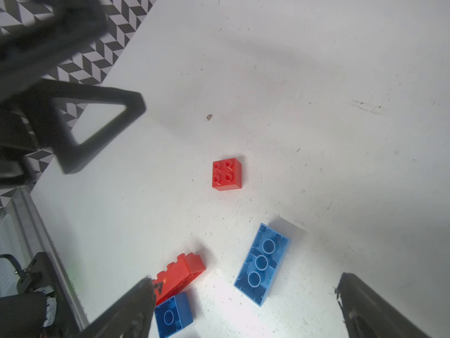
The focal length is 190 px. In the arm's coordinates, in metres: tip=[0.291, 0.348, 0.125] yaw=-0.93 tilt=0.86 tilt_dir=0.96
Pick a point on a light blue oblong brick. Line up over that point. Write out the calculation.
Light blue oblong brick: pixel (262, 264)
Spot straight below the gripper: (274, 268)
Gap right in the picture: about -0.011 m
Gap up in the picture: about 0.003 m
Picture right, in the arm's axes = (cos(yaw), sin(yaw)) = (cos(-0.93), sin(-0.93)) = (0.598, -0.802)
Picture up, in the arm's axes = (-sin(yaw), cos(yaw)) = (0.802, 0.598)
Move = gap right * picture right + gap up * picture up = -0.011 * (0.598, -0.802) + 0.003 * (0.802, 0.598) = (-0.004, 0.011) m
Target = tip + move = (0.291, 0.348) + (-0.004, 0.011) = (0.287, 0.359) m
Distance to move = sqrt((-0.004)^2 + 0.011^2) = 0.012 m
Lined up before the move (within 0.02 m)? 0.012 < 0.02, so yes
